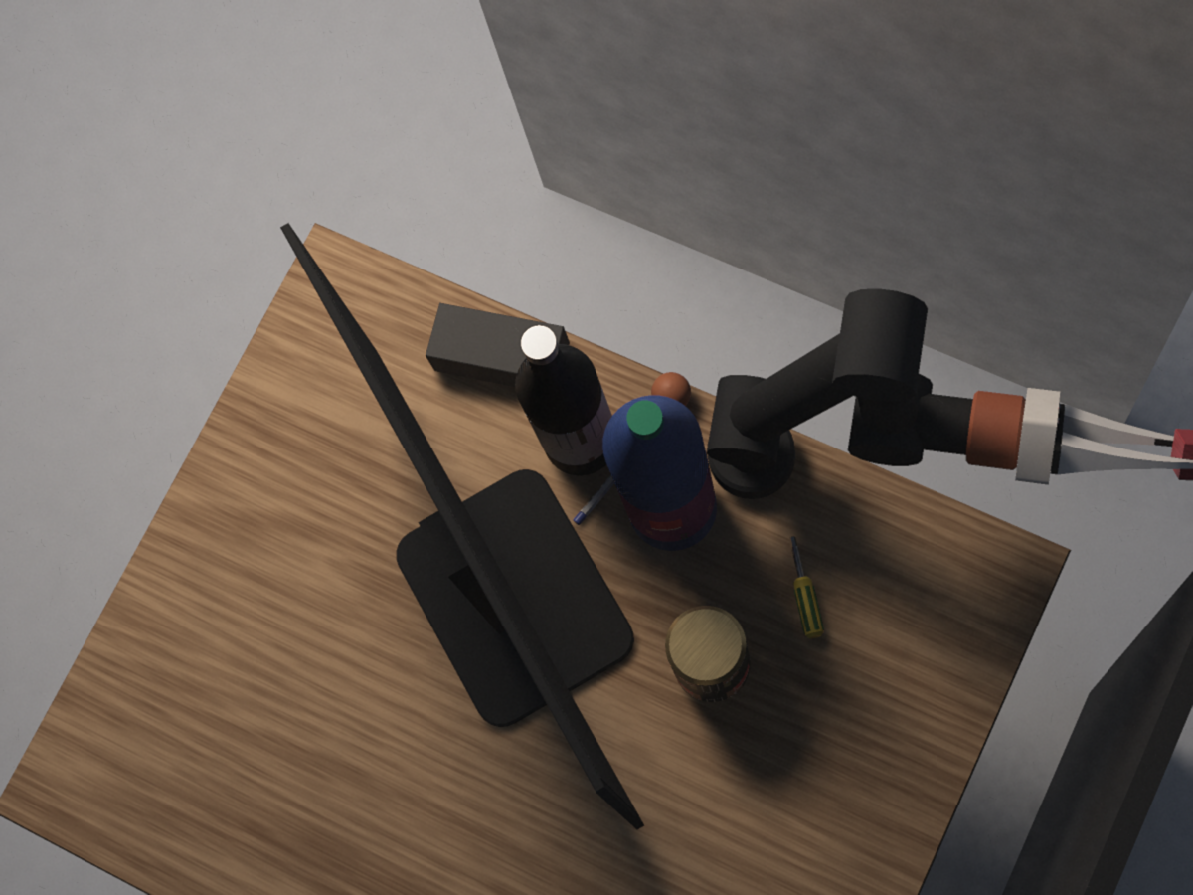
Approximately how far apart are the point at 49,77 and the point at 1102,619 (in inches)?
67.34

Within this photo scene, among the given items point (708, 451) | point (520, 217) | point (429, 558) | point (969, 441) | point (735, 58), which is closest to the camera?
point (969, 441)

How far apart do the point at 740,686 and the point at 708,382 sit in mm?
871

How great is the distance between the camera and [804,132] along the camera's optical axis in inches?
85.58

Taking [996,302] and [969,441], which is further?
[996,302]

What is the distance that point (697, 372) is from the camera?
266.9cm

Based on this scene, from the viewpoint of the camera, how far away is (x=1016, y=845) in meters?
2.451

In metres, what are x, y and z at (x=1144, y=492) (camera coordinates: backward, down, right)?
(-2.554, 0.059, 0.720)

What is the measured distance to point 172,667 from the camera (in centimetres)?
194.1

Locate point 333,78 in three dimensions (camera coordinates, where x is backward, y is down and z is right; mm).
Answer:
(-2857, -542, -386)

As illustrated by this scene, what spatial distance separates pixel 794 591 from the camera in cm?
188.0

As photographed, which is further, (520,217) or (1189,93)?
(520,217)

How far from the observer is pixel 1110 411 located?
254.4 centimetres

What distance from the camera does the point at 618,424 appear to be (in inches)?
66.25

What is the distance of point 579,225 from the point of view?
2749 mm

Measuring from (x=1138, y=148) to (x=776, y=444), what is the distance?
45.0 cm

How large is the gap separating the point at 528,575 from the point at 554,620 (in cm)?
5.2

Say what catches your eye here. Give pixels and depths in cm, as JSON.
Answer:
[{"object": "ball", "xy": [672, 387], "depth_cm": 192.0}, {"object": "box", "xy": [481, 343], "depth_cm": 194.3}]
